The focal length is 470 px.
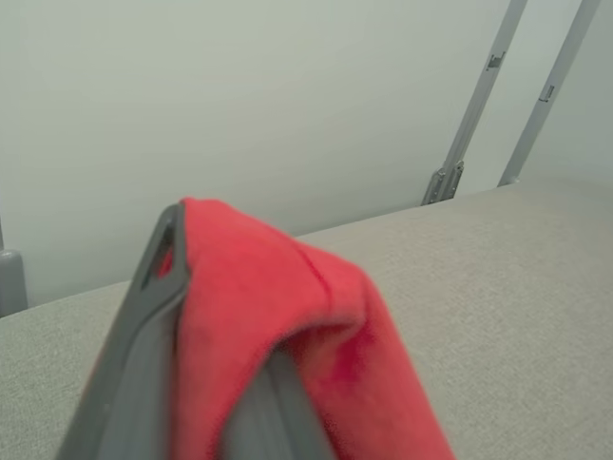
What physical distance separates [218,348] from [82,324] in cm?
37.4

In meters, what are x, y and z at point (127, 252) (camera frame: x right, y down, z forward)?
(-0.295, 0.039, 0.738)

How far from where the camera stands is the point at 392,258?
0.569 meters

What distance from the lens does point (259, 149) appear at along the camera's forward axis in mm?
799

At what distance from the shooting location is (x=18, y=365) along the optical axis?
33.9 centimetres

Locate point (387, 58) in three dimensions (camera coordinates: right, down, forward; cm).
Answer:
(14.3, -31.2, 87.1)

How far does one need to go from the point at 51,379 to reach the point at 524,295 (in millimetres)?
472

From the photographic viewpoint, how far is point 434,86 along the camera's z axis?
3.346 ft

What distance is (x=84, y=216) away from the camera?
0.644 meters

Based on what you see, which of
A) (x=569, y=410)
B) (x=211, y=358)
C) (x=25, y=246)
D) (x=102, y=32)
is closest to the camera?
(x=211, y=358)

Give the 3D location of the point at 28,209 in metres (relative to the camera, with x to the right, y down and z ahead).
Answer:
(-0.379, -0.026, 0.575)

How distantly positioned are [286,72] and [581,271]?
0.471 m

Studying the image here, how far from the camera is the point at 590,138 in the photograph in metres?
1.018

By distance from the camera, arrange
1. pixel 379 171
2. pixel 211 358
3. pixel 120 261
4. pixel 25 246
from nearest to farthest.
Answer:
pixel 211 358 < pixel 25 246 < pixel 120 261 < pixel 379 171

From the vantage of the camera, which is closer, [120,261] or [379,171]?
[120,261]

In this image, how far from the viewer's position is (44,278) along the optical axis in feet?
2.155

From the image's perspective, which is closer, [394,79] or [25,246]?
[25,246]

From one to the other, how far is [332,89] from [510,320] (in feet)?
1.598

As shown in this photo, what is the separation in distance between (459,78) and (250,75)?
1.801ft

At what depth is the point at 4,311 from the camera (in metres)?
0.627

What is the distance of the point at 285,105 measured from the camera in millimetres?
779

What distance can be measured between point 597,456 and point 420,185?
2.867ft

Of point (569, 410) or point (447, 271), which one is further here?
point (447, 271)
